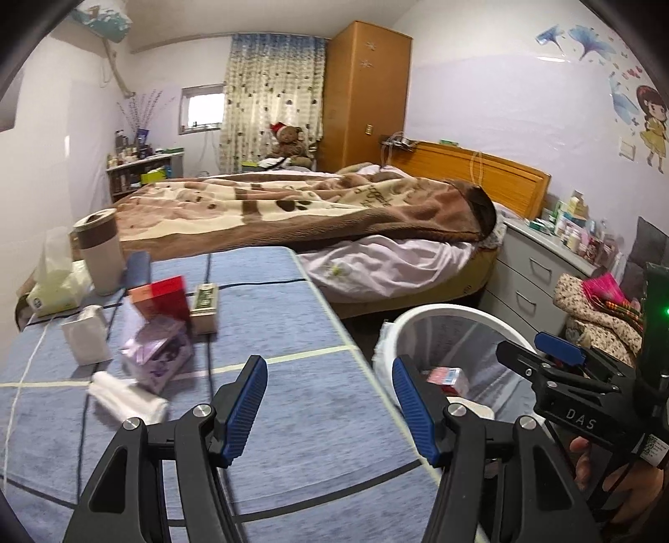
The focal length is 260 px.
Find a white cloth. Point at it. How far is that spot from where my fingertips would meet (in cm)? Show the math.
Where the fingertips would meet: at (331, 359), depth: about 13.1 cm
White cloth: at (370, 268), depth: about 66.4 cm
Ahead = object depth - fingertip depth = 66.4 - 13.1 = 53.3 cm
Right of the fingertips: about 10.1 cm
Down from the fingertips: about -9.7 cm
Straight-line distance = sqrt(ahead^2 + right^2 + down^2) = sqrt(53.3^2 + 10.1^2 + (-9.7)^2) = 55.1 cm
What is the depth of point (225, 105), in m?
1.855
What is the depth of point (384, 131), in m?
1.835
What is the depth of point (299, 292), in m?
0.372
